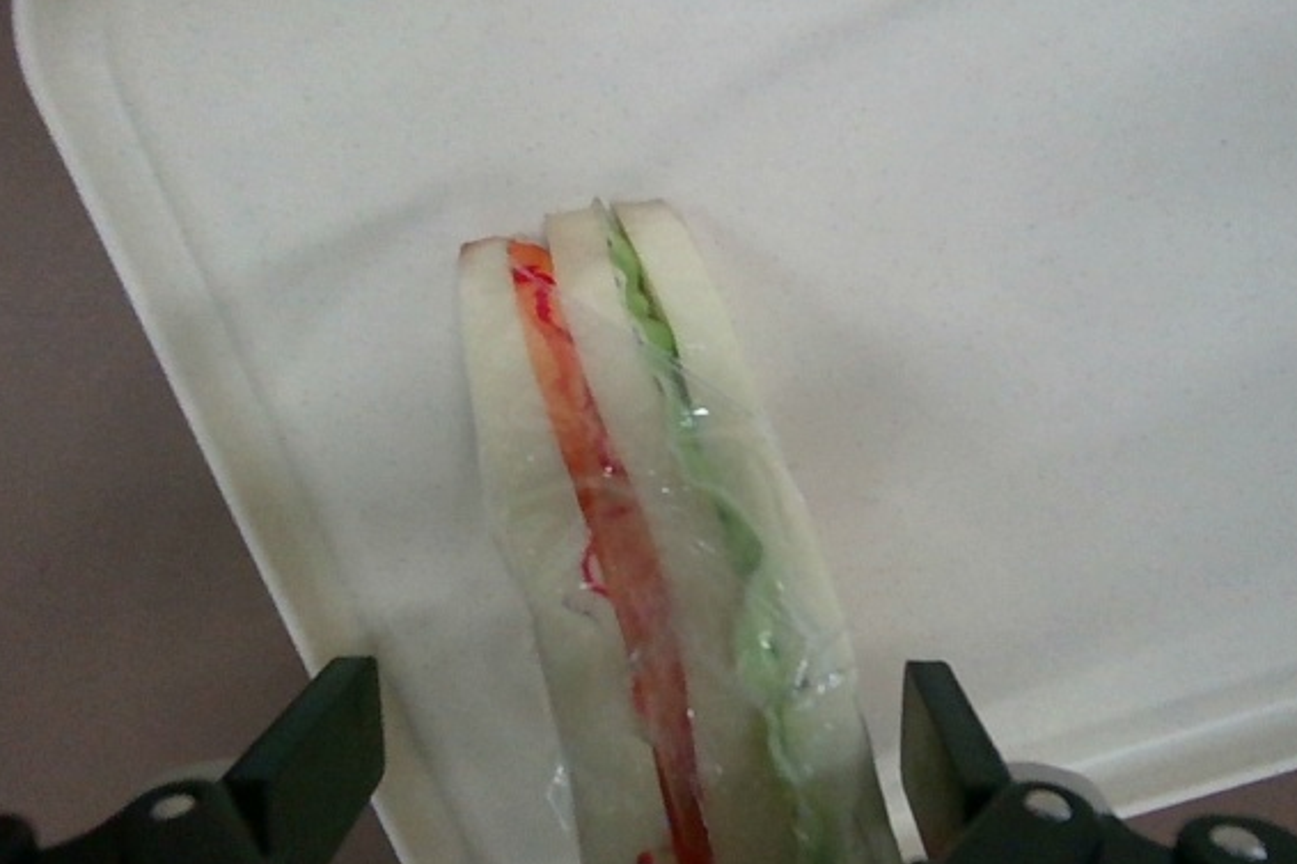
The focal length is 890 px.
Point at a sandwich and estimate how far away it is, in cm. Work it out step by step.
Pixel: (661, 587)
Endpoints: (530, 613), (813, 538)
Apparent span = √((813 - 530)² + (613 - 538)²) = 293 px
Physical span ≈ 4.8 cm
Distance from the camera = focal length × physical span / apparent span = 890 × 4.8 / 293 = 14.6 cm
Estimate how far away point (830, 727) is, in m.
0.14
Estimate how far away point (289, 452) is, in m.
0.20
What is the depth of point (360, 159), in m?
0.19
